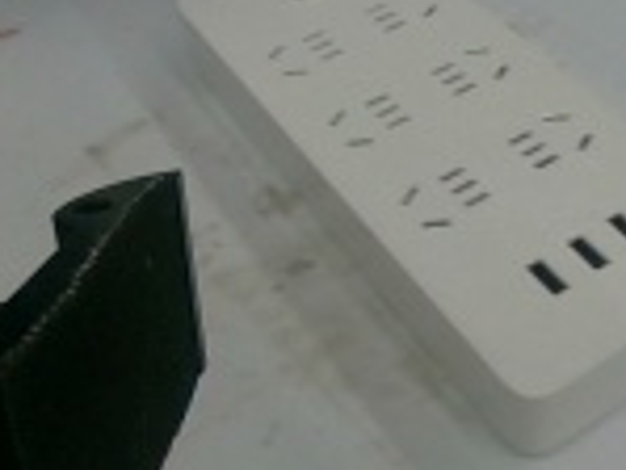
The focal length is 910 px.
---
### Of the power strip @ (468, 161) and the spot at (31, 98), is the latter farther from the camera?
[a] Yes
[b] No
[a]

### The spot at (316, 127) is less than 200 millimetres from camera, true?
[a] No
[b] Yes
[a]

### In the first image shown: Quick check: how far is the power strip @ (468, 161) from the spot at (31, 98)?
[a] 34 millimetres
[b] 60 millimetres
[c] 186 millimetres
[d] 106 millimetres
[c]

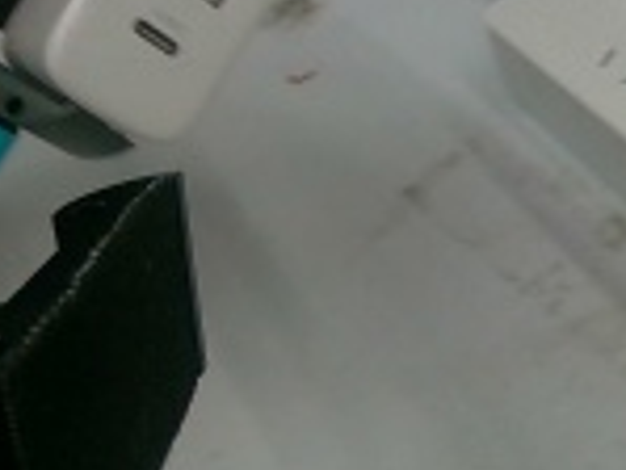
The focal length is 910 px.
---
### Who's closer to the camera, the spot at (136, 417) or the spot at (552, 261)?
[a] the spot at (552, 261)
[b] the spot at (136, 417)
[b]

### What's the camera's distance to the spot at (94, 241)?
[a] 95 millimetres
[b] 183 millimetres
[a]

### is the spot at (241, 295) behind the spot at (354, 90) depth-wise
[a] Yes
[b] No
[b]

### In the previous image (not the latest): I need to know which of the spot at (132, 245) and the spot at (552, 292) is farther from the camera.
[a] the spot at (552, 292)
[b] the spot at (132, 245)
[a]

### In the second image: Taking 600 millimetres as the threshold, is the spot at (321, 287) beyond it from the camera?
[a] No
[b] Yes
[a]

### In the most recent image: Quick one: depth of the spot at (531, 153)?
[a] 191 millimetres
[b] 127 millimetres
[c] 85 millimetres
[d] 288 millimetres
[d]

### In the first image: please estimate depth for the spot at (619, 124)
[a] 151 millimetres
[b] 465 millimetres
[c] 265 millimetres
[c]

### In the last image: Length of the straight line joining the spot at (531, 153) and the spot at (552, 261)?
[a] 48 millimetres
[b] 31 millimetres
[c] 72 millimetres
[a]

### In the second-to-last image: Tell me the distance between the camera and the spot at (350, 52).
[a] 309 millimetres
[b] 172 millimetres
[a]

